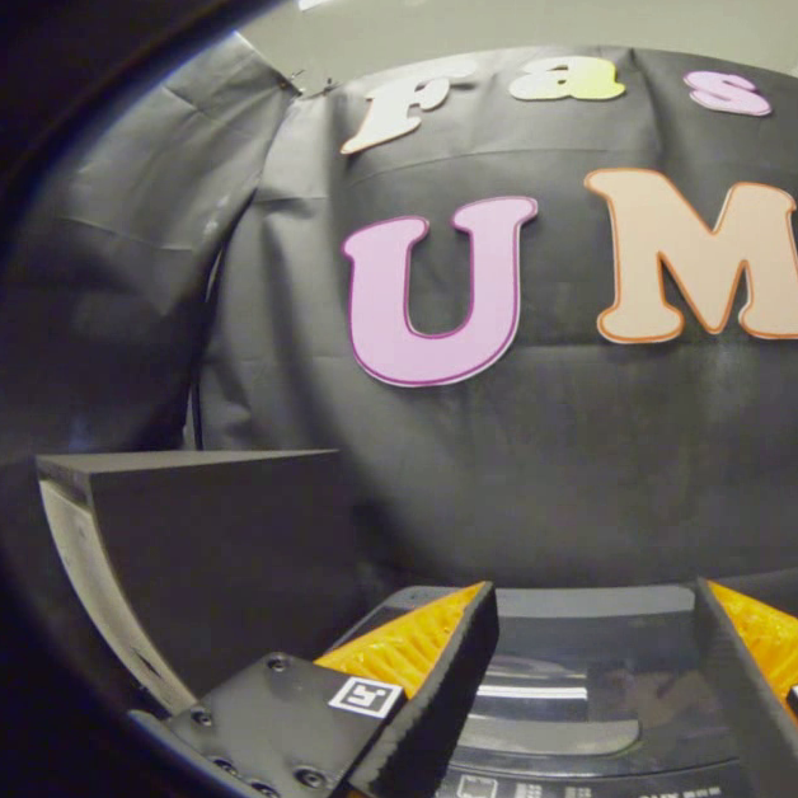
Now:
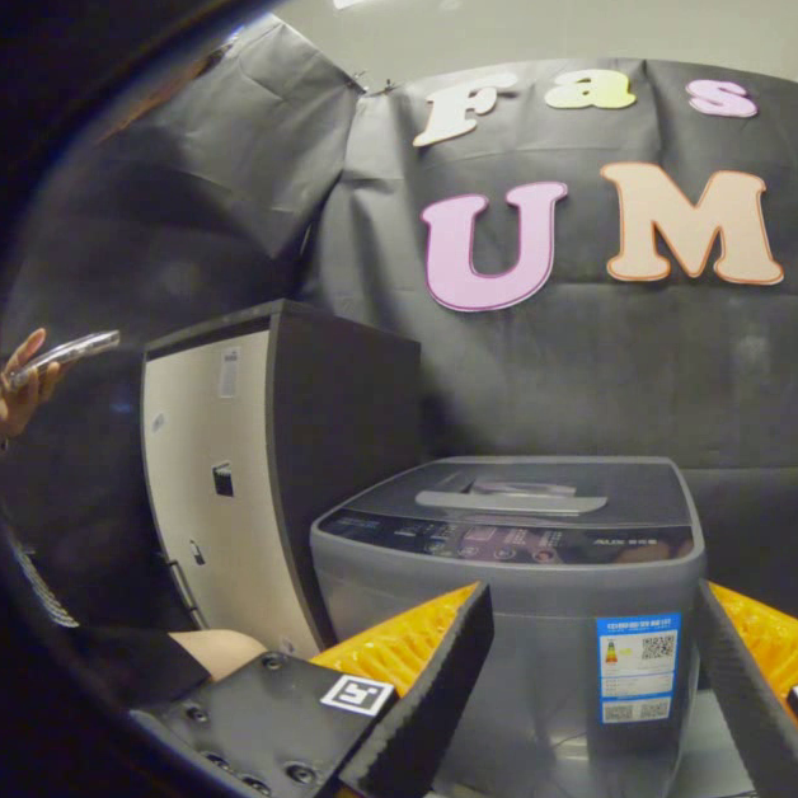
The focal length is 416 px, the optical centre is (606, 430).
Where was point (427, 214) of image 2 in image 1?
[350, 245]
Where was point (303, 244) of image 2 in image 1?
[208, 289]
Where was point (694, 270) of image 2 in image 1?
[714, 323]
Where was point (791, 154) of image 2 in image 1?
out of view
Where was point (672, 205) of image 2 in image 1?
[683, 229]
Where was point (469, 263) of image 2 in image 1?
[406, 317]
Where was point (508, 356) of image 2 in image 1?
[466, 451]
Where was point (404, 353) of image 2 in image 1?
[317, 471]
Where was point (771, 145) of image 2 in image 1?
[793, 151]
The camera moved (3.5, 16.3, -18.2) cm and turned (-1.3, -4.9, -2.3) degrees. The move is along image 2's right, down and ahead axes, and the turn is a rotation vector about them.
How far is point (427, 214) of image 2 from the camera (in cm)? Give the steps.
Same point in image 1: (350, 245)
Lens distortion: too large to triangulate
Depth by eye ≈ 70.0 cm
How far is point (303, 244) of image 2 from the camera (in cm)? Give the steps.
Same point in image 1: (208, 289)
Lens distortion: too large to triangulate
Depth by eye ≈ 64.3 cm
